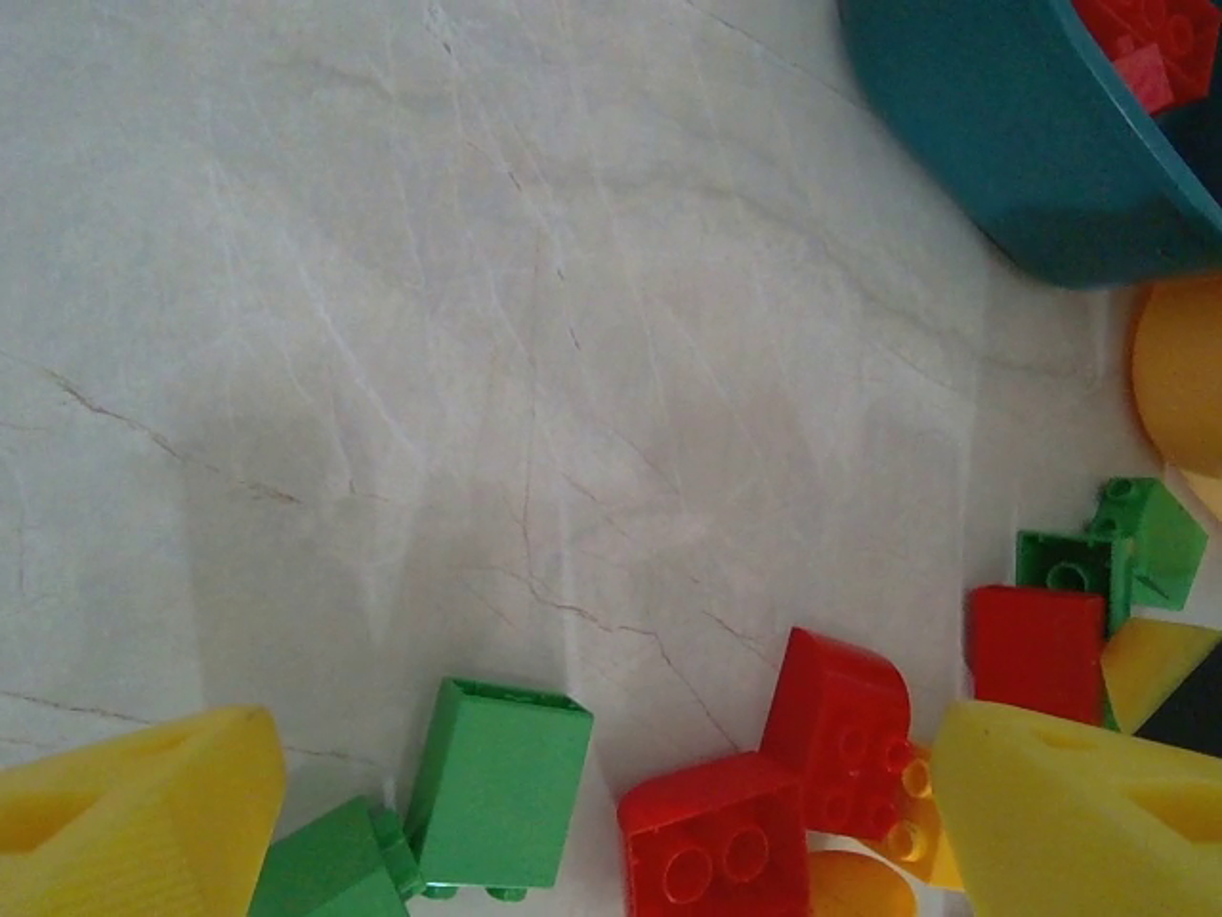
- Which side of the green brick at pixel column 350, row 864 do I nudge, left or right, so it ends up closer to the middle of the image?
- left
- If someone named the wrong side of the green brick at pixel column 350, row 864 for the red lego at pixel column 837, row 717 from the camera's view, which side would a correction say: right or left?
- right
- To hide the red lego at pixel column 837, row 717, which half of the photo should you cover, the left or right?
- right
